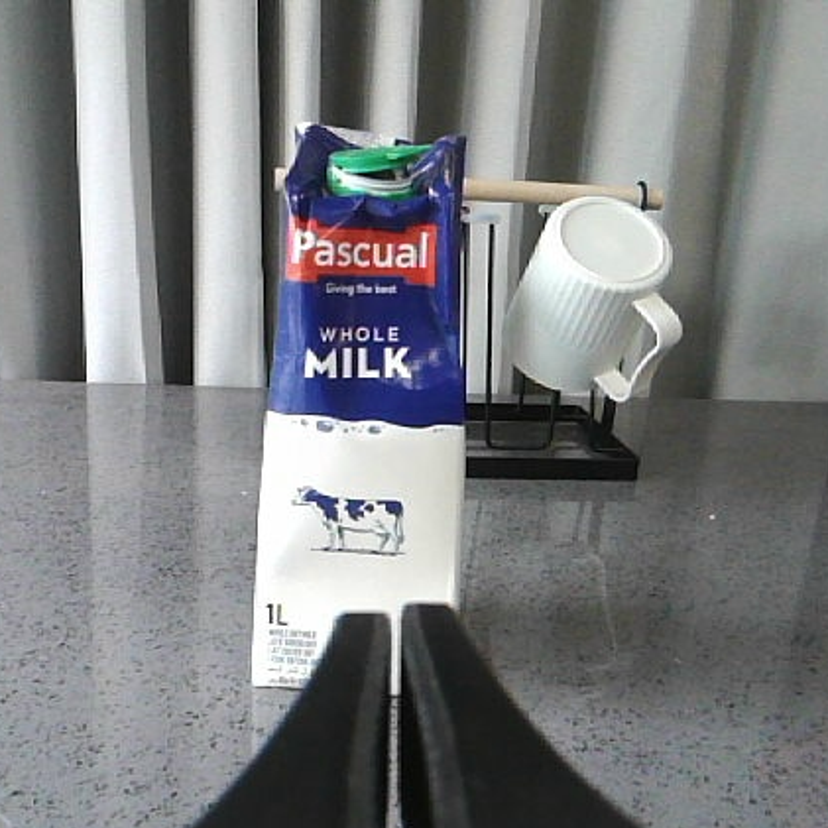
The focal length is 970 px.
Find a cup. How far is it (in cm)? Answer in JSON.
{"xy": [585, 295], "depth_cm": 54.3}
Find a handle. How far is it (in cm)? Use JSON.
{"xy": [655, 313], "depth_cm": 54.1}
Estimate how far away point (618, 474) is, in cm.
60.5
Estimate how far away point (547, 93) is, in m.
0.766
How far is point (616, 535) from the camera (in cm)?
51.9
